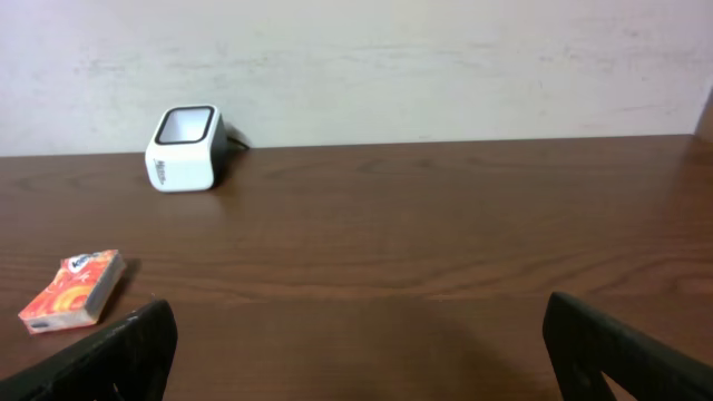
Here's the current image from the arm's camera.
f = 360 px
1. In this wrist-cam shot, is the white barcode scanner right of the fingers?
no
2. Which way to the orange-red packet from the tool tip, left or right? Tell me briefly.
I'm going with left.
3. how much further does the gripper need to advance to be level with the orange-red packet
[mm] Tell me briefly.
Looks like 154 mm.
